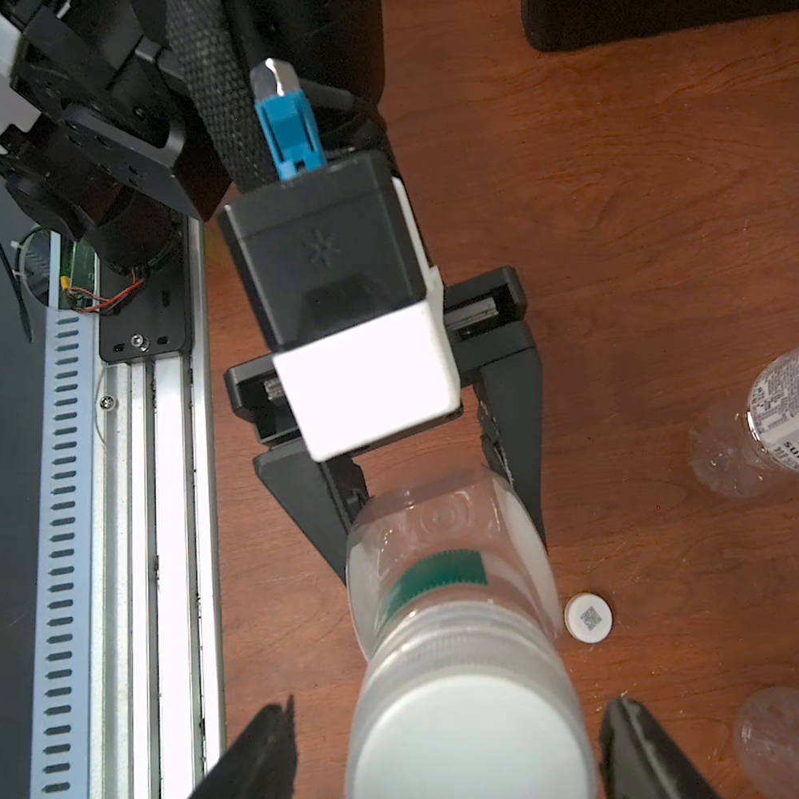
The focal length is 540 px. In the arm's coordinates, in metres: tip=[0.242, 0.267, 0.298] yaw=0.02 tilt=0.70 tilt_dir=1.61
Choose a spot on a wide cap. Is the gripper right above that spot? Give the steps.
Wide cap: at (473, 792)
Where the gripper would land: (456, 737)
Offset right in the image ≈ 0.003 m
Offset up in the image ≈ -0.003 m
Image right, in the arm's axes = (cos(yaw), sin(yaw)) = (cos(0.02), sin(0.02)) = (1.000, 0.020)
Image up, in the arm's axes = (-sin(yaw), cos(yaw)) = (-0.020, 1.000)
Move = offset right × image right + offset up × image up = 0.003 × (1.000, 0.020) + (-0.003) × (-0.020, 1.000) = (0.003, -0.003) m
New position = tip + move = (0.242, 0.267) + (0.003, -0.003) = (0.245, 0.264) m
Length of the move = √(0.003² + (-0.003)²) = 0.004 m
Lined up (within 0.02 m)? 0.004 < 0.02, so yes
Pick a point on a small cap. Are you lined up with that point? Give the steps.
Small cap: at (589, 618)
Where the gripper would land: (456, 737)
Offset right in the image ≈ 0.087 m
Offset up in the image ≈ -0.004 m
Image right, in the arm's axes = (cos(yaw), sin(yaw)) = (cos(0.02), sin(0.02)) = (1.000, 0.020)
Image up, in the arm's axes = (-sin(yaw), cos(yaw)) = (-0.020, 1.000)
Move = offset right × image right + offset up × image up = 0.087 × (1.000, 0.020) + (-0.004) × (-0.020, 1.000) = (0.087, -0.002) m
New position = tip + move = (0.242, 0.267) + (0.087, -0.002) = (0.329, 0.265) m
Length of the move = √(0.087² + (-0.002)²) = 0.087 m
Lined up (within 0.02 m)? 0.087 ≥ 0.02, so no
